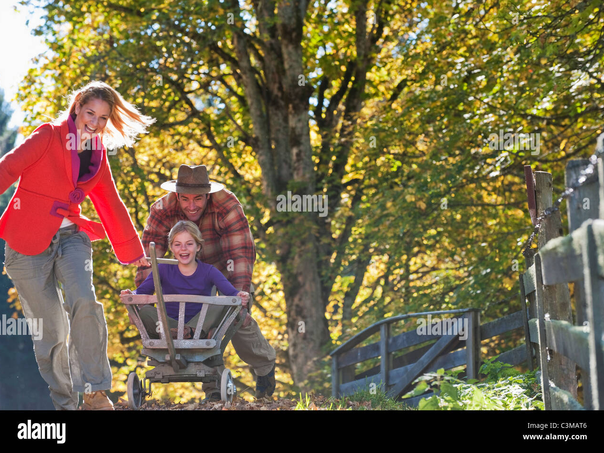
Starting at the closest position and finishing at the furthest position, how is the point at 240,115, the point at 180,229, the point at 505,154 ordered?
the point at 180,229 → the point at 505,154 → the point at 240,115

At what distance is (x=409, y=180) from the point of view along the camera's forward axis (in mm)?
25218

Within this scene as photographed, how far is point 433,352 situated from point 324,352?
39.1 feet

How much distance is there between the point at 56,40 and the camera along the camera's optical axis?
31.0m

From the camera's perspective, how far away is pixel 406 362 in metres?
18.7

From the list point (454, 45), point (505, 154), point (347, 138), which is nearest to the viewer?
point (505, 154)

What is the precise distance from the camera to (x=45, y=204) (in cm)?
895

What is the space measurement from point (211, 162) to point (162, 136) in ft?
7.95

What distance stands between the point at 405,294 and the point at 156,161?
32.0 feet

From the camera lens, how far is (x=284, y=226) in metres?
28.3

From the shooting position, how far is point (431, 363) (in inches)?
617

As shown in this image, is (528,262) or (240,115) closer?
(528,262)

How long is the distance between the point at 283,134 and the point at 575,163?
2320cm

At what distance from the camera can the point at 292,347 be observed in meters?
28.0

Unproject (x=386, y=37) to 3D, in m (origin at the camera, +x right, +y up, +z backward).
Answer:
(1.86, 4.18, -31.12)

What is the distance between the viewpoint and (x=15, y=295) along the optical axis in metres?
31.7

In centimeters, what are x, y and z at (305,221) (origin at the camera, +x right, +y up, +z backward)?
(7, 10, -2761)

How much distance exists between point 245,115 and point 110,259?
467 centimetres

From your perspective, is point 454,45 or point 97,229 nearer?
point 97,229

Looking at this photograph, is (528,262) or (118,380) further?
(118,380)

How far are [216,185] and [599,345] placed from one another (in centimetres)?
743

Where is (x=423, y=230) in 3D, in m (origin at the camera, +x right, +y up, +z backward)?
(2.10, -0.07, -24.37)

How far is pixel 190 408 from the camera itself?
35.0ft
